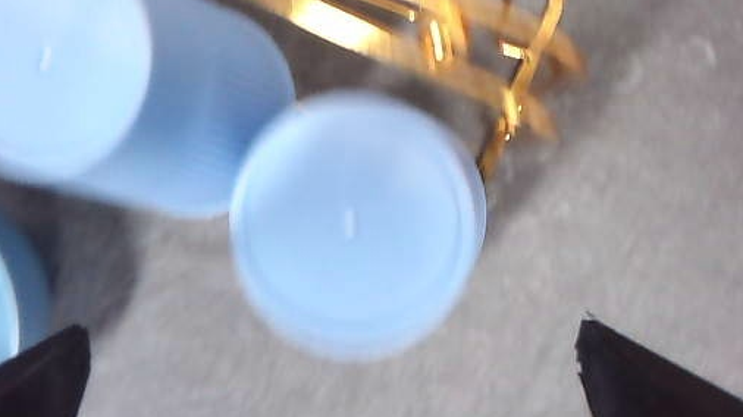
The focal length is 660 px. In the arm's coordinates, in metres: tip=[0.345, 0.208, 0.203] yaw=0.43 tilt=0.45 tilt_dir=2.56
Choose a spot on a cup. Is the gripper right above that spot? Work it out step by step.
Cup: at (359, 203)
Going straight down, the gripper lands at: (366, 317)
Gap right in the picture ≈ -0.001 m
Gap up in the picture ≈ 0.026 m
Picture right, in the arm's axes = (cos(yaw), sin(yaw)) = (cos(0.43), sin(0.43)) = (0.909, 0.417)
Picture up, in the arm's axes = (-sin(yaw), cos(yaw)) = (-0.417, 0.909)
Move = gap right * picture right + gap up * picture up = -0.001 * (0.909, 0.417) + 0.026 * (-0.417, 0.909) = (-0.012, 0.023) m
Target = tip + move = (0.345, 0.208) + (-0.012, 0.023) = (0.333, 0.231) m
Length of the move = sqrt((-0.012)^2 + 0.023^2) = 0.026 m
Lined up (within 0.02 m)? 0.026 >= 0.02, so no
